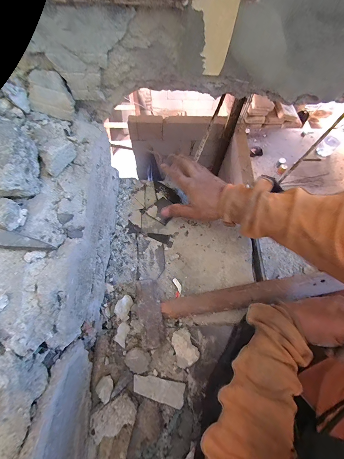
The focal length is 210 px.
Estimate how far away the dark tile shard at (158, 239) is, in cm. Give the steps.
Endpoints: (147, 235), (169, 239)
Real size ≈ 4.3 cm
Size in the image = sqrt((169 - 147)^2 + (239 - 235)^2) = 22 px
Depth = focal length * real size / size in the image = 210 * 4.3 / 22 = 41.0 cm
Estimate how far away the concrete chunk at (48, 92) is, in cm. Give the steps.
Endpoints: (51, 70), (52, 117)
Real size ≈ 5.8 cm
Size in the image = sqrt((52 - 51)^2 + (117 - 70)^2) = 47 px
Depth = focal length * real size / size in the image = 210 * 5.8 / 47 = 25.9 cm
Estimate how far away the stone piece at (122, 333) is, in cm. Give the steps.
Endpoints: (125, 322), (119, 345)
Real size ≈ 3.7 cm
Size in the image = sqrt((125 - 119)^2 + (345 - 322)^2) = 24 px
Depth = focal length * real size / size in the image = 210 * 3.7 / 24 = 32.4 cm
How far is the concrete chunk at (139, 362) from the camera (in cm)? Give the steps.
Endpoints: (137, 347), (137, 374)
Real size ≈ 4.0 cm
Size in the image = 374 - 347 = 27 px
Depth = focal length * real size / size in the image = 210 * 4.0 / 27 = 31.1 cm
